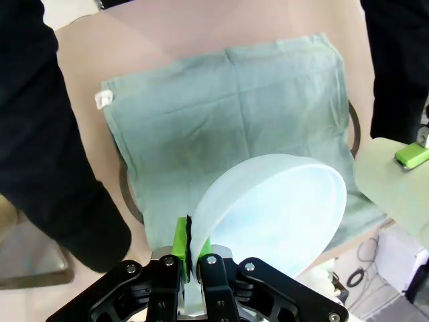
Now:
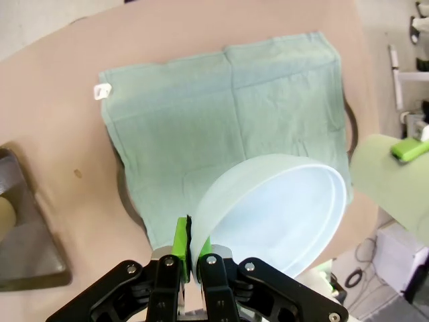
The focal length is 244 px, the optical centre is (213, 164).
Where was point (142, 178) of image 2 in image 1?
[144, 180]
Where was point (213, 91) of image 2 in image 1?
[216, 93]
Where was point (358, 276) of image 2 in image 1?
[360, 275]
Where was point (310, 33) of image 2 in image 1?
[313, 35]
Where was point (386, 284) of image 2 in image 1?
[388, 283]
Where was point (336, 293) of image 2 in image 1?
[338, 292]
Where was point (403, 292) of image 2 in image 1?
[404, 292]
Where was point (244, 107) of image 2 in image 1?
[247, 109]
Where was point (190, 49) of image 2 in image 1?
[193, 50]
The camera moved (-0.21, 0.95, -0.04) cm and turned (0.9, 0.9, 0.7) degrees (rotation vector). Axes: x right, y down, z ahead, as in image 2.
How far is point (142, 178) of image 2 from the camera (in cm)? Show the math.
Match in image 1: (144, 180)
Lens distortion: small
With the camera's turn undone = (144, 180) rotated by (-0.9, -0.9, -0.7) degrees = (140, 185)
Shift in y = 185 - 178 = 7 px, too small to triangulate
Estimated depth ≈ 36.0 cm
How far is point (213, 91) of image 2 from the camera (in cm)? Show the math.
Match in image 1: (216, 93)
Lens distortion: small
With the camera's turn undone = (216, 93) rotated by (-0.9, -0.9, -0.7) degrees = (211, 97)
Shift in y = 97 - 91 = 6 px, too small to triangulate
Estimated depth ≈ 35.4 cm
